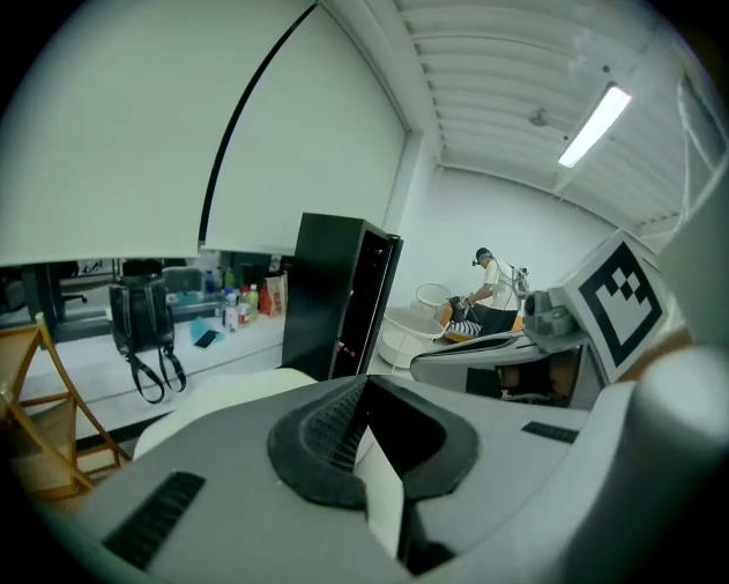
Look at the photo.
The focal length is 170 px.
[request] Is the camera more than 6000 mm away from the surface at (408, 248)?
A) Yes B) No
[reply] B) No
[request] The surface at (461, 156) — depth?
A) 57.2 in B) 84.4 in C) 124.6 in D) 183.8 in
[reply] B) 84.4 in
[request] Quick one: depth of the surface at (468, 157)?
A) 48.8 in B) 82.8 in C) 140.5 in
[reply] B) 82.8 in
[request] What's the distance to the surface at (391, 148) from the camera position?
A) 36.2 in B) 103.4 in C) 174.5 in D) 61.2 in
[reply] D) 61.2 in
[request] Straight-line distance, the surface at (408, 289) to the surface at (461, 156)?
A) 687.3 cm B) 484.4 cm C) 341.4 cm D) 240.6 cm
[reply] D) 240.6 cm
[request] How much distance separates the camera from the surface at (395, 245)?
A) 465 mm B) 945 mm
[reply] B) 945 mm
